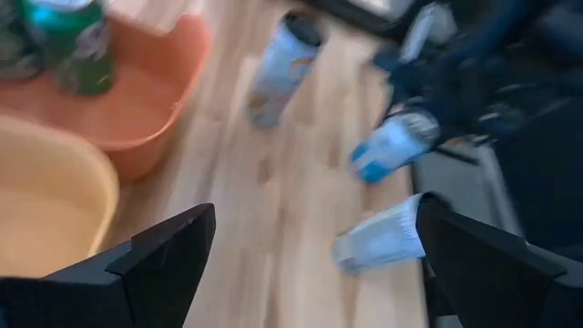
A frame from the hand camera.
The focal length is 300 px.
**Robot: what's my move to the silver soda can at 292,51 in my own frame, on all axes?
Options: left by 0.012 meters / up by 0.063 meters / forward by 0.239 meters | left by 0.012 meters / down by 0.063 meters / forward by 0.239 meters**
left by 0.012 meters / up by 0.063 meters / forward by 0.239 meters

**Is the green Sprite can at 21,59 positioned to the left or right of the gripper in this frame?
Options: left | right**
left

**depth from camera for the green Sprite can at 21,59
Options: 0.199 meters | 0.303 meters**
0.303 meters

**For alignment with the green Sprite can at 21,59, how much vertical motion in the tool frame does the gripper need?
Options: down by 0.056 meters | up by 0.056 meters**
up by 0.056 meters

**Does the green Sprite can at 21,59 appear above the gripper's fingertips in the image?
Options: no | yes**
yes

